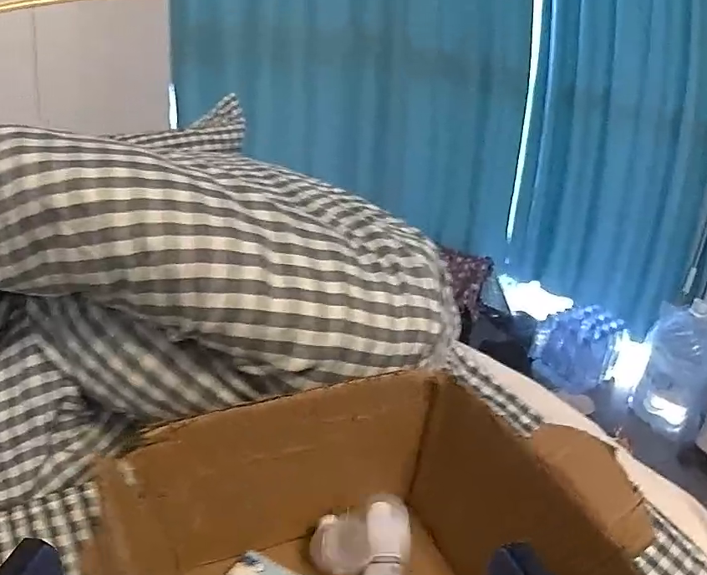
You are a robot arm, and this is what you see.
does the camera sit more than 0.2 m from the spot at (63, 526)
Yes
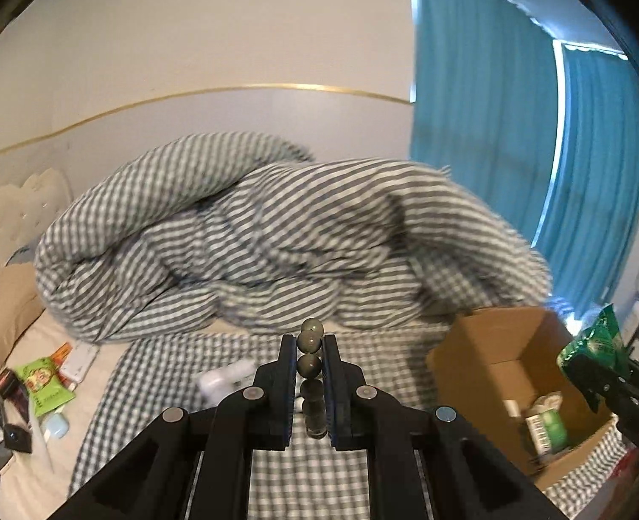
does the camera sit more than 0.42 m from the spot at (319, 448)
No
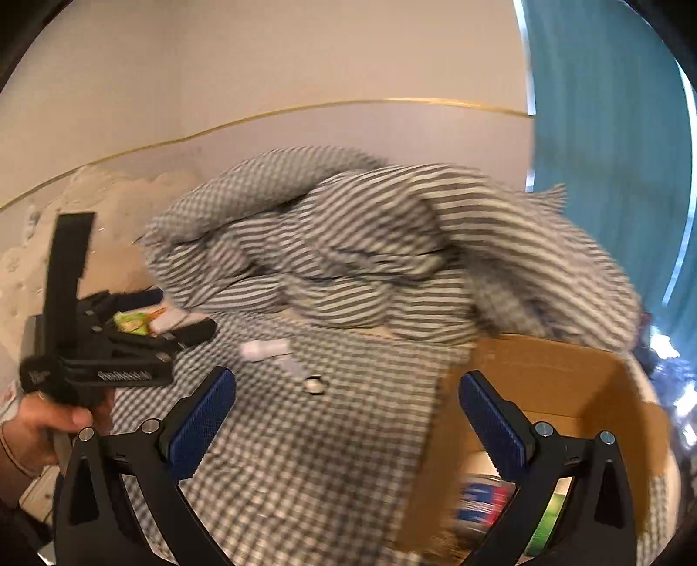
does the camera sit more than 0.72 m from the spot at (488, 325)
No
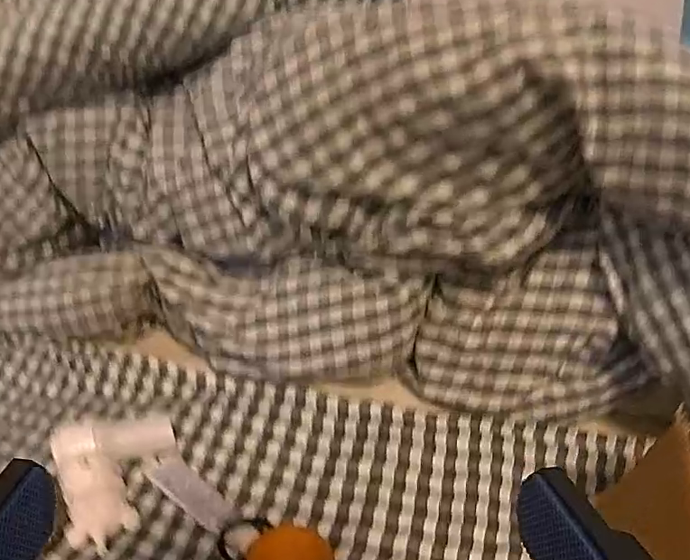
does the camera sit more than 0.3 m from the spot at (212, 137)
Yes
